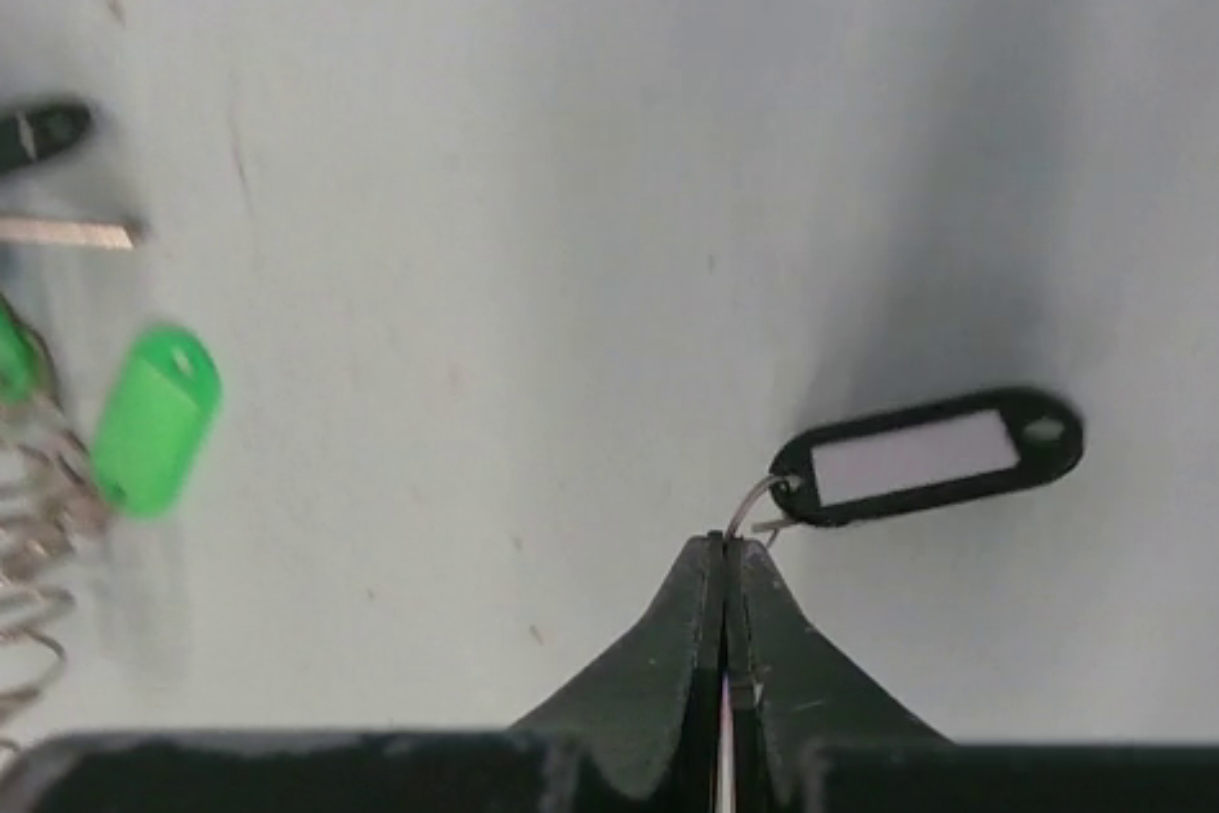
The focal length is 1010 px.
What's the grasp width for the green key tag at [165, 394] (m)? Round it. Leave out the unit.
0.02

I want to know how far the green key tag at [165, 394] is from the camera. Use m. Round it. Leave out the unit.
0.21

